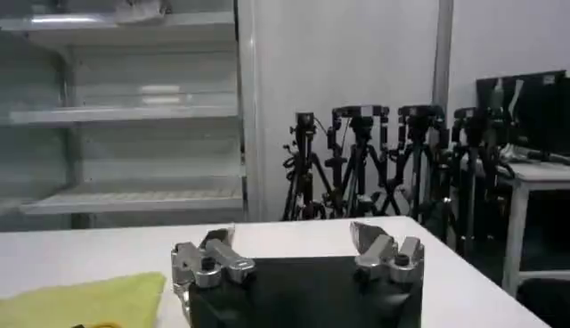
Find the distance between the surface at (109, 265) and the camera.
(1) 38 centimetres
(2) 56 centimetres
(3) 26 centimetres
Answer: (2)
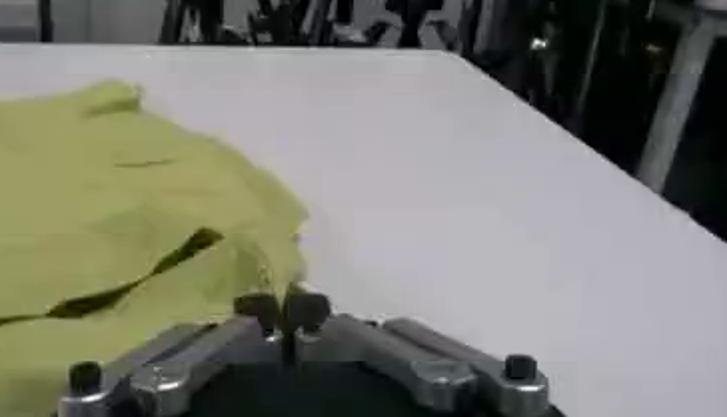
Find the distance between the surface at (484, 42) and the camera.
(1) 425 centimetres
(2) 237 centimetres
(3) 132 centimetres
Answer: (3)
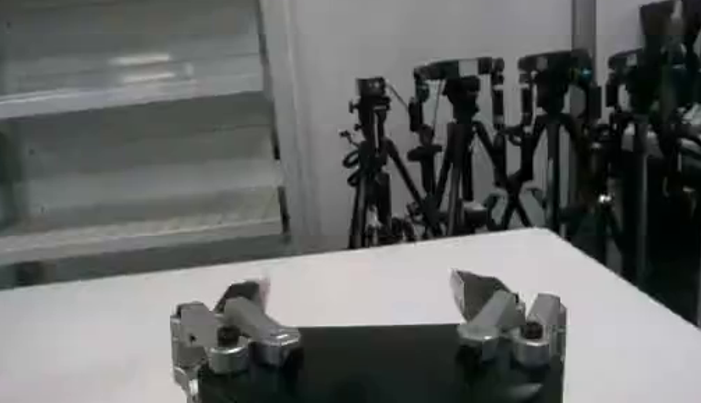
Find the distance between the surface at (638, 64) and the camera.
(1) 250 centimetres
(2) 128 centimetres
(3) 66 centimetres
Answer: (2)
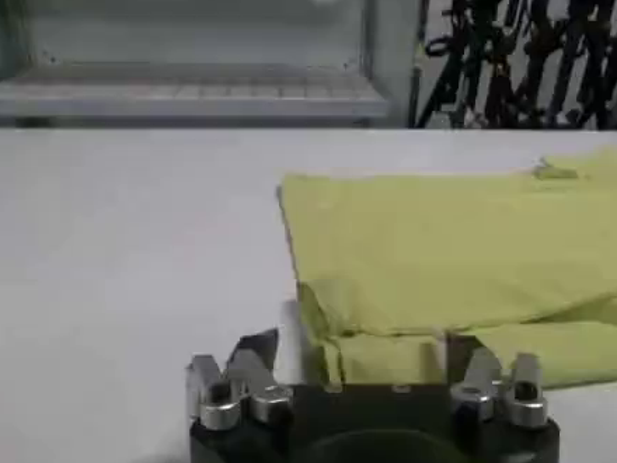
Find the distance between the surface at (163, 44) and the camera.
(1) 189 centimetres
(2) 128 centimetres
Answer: (2)
